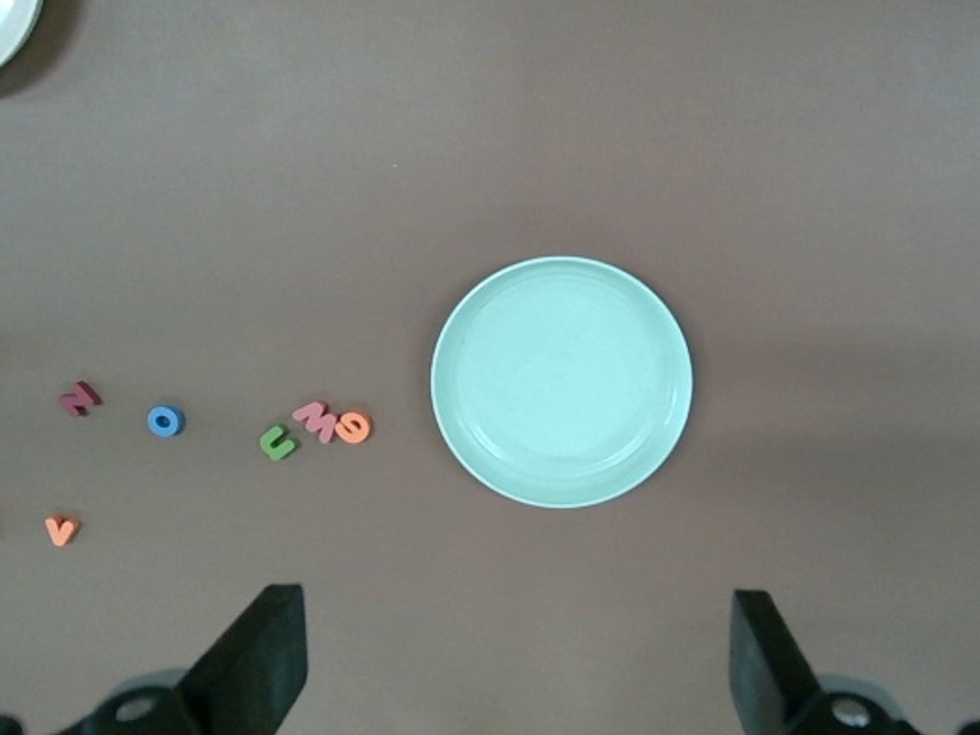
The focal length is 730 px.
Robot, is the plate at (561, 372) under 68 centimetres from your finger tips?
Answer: yes
